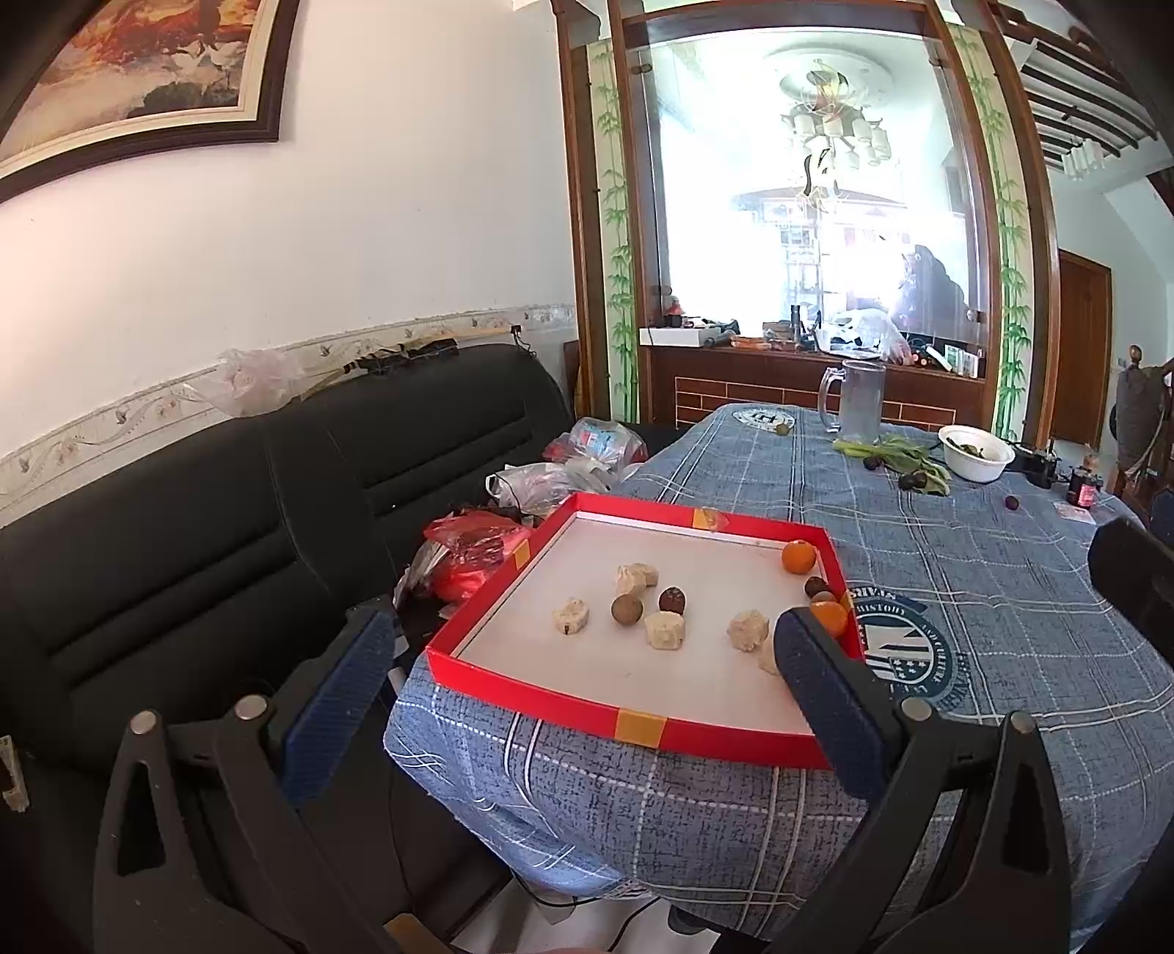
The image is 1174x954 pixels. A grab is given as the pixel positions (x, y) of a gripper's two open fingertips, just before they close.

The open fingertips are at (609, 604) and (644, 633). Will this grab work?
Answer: No

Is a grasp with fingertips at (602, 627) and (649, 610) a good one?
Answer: Yes

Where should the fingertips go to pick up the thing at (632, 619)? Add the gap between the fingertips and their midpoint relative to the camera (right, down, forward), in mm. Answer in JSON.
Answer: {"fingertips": [[597, 627], [652, 608]], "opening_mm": 46, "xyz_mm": [31, 95, 310]}

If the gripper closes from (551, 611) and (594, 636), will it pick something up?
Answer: Yes

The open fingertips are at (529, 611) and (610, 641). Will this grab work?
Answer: Yes

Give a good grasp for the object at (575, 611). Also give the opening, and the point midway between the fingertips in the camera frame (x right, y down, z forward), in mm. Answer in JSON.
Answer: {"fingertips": [[550, 612], [593, 634]], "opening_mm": 39, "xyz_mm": [-8, 98, 308]}

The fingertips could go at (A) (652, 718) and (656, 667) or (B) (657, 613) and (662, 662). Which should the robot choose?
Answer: B

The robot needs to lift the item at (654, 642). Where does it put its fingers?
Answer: [[665, 610], [668, 667]]

